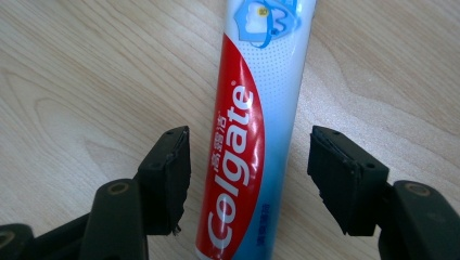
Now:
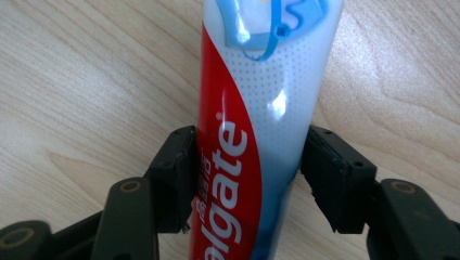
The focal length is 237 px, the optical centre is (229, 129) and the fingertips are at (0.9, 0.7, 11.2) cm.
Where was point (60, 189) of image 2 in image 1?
[85, 175]
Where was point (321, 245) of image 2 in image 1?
[322, 235]
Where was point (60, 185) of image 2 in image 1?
[86, 172]
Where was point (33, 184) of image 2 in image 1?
[62, 171]
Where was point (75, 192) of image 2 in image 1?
[97, 178]
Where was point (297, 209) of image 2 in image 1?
[296, 195]
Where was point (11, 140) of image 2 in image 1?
[58, 129]
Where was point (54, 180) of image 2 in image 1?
[83, 167]
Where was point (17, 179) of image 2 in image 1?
[51, 166]
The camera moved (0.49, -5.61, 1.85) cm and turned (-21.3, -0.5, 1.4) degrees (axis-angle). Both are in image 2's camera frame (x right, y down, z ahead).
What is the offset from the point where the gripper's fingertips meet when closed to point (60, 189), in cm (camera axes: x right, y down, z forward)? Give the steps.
Same point in image 1: (85, 175)
Lens distortion: small
Corrected for the turn = (85, 175) rotated by (21.3, 0.5, -1.4) degrees = (89, 89)
Shift in y = 89 - 189 = -100 px
Pixels from centre = 89 - 129 = -40 px
Depth = (focal length × move down - pixels from centre × move ahead) / shift = (237 × (-5.61) - (-40) × 1.85) / (-100) = (-1329.57 - (-74)) / (-100) = -1255.57 / (-100) = 12.6 cm
Right of the camera = (x - centre x) × depth / focal length = (60 - 229) × 12.6 / 237 = -9.0 cm
Down from the camera = (y - centre y) × depth / focal length = (189 - 129) × 12.6 / 237 = 3.2 cm
Offset = (right, down, depth) - fingertips = (-9.0, 3.2, 12.6) - (0.9, 0.7, 11.2) = (-9.9, 2.5, 1.4) cm
If I closed now, would that point be between the fingertips? no
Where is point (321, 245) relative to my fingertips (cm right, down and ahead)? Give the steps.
Same point in image 1: (322, 235)
Lens distortion: small
Corrected for the turn = (322, 235) rotated by (21.3, 0.5, -1.4) degrees = (318, 139)
Shift in y = 139 - 245 = -106 px
Pixels from centre = 139 - 129 = 10 px
Depth = (focal length × move down - pixels from centre × move ahead) / shift = (237 × (-5.61) - 10 × 1.85) / (-106) = (-1329.57 - 18.5) / (-106) = -1348.07 / (-106) = 12.7 cm
Right of the camera = (x - centre x) × depth / focal length = (321 - 229) × 12.7 / 237 = 4.9 cm
Down from the camera = (y - centre y) × depth / focal length = (245 - 129) × 12.7 / 237 = 6.2 cm
Offset = (right, down, depth) - fingertips = (4.9, 6.2, 12.7) - (0.9, 0.7, 11.2) = (4.0, 5.5, 1.5) cm
If I closed now, would that point be between the fingertips? no
